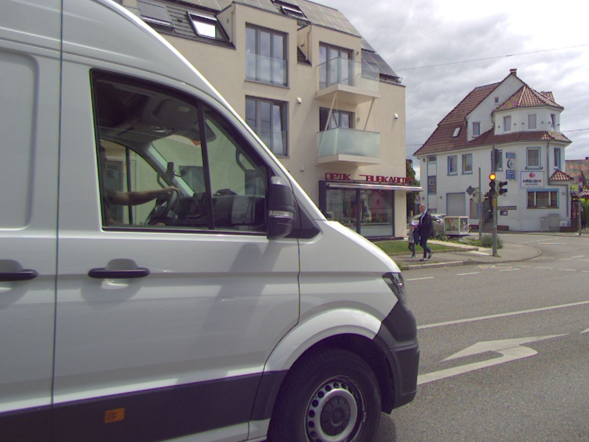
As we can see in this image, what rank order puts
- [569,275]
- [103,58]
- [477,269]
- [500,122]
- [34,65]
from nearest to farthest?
1. [34,65]
2. [103,58]
3. [569,275]
4. [477,269]
5. [500,122]

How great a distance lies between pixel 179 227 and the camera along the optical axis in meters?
2.39

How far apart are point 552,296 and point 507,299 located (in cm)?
92

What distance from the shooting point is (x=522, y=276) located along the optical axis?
38.5 ft

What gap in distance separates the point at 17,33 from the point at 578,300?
8930mm

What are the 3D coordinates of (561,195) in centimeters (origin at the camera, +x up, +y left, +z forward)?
(202, -2213, 3909)

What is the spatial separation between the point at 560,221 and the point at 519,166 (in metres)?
5.43

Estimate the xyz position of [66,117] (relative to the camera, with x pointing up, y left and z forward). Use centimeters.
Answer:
(73, 167, 358)

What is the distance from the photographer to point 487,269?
13.3 m

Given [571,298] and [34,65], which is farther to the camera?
[571,298]

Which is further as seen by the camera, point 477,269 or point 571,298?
point 477,269

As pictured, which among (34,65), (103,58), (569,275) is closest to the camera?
(34,65)

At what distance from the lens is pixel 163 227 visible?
236 centimetres

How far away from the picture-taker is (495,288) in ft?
32.3

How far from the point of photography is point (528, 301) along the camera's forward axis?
8.28 m

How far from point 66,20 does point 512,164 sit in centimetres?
4305

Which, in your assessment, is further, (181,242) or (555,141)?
(555,141)

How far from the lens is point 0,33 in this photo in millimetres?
2030

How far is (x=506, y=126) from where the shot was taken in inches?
1619

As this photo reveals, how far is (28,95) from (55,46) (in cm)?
143

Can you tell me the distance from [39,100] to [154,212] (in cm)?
179

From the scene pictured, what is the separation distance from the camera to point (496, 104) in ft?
137

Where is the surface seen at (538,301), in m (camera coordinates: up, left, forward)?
(-1.35, -4.28, 8.35)
